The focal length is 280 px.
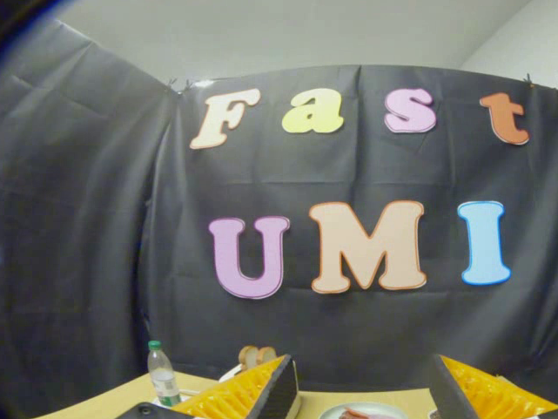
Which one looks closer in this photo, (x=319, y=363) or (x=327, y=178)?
(x=319, y=363)

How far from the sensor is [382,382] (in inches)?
28.34

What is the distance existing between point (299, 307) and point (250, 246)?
11.35 inches

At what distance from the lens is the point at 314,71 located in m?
1.149

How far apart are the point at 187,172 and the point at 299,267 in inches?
25.99

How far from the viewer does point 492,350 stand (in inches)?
23.70

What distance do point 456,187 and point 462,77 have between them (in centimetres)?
60.0

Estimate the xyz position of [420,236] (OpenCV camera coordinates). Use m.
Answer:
(0.442, 0.093, 0.818)

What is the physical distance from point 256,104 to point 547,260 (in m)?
1.319

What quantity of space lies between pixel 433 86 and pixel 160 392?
4.830ft

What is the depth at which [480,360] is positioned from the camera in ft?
2.012

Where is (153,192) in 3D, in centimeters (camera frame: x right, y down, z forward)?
(-56.8, -10.0, 118.6)

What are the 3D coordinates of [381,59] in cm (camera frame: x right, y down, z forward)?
(66.7, -138.5, 185.8)

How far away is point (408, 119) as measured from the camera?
945 mm

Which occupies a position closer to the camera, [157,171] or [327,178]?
[327,178]

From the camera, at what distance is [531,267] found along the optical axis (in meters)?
0.620

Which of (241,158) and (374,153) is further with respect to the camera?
(241,158)

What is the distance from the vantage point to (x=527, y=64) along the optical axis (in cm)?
87.6

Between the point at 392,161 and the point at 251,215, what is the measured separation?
1.762 ft

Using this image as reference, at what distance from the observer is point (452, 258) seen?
2.500ft

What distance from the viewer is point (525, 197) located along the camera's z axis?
0.712 m
